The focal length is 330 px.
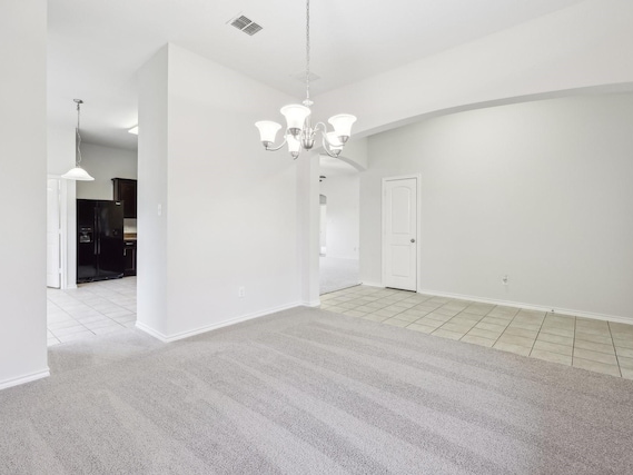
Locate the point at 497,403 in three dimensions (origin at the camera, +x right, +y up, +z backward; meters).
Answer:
(1.24, -1.14, -2.27)

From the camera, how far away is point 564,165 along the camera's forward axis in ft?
15.1

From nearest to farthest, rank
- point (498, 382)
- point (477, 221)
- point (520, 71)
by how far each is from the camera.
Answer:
point (498, 382), point (520, 71), point (477, 221)

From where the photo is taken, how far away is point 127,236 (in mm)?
7828

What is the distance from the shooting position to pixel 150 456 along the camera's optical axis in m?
1.68

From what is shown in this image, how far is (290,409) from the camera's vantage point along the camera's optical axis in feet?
7.00

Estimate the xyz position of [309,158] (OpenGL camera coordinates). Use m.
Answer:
(-0.10, 1.16, -4.81)

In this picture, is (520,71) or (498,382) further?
(520,71)

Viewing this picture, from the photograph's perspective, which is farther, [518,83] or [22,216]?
[518,83]

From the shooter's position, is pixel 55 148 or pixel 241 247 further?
pixel 55 148

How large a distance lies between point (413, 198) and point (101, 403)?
5.42 metres

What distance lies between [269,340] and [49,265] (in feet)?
17.4

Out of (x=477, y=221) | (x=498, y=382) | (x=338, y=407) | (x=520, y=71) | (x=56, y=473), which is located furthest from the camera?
(x=477, y=221)

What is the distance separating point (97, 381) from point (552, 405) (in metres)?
3.32

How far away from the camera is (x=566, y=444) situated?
186cm

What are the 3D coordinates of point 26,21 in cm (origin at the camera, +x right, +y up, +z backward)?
(-220, 163, -241)

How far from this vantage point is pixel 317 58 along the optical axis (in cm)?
361

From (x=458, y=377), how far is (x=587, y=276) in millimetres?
3164

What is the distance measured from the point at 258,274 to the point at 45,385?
93.1 inches

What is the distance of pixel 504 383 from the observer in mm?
2572

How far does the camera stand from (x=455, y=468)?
1.63 metres

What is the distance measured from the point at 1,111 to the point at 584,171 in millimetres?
6271

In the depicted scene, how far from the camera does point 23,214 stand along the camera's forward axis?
2.43 m
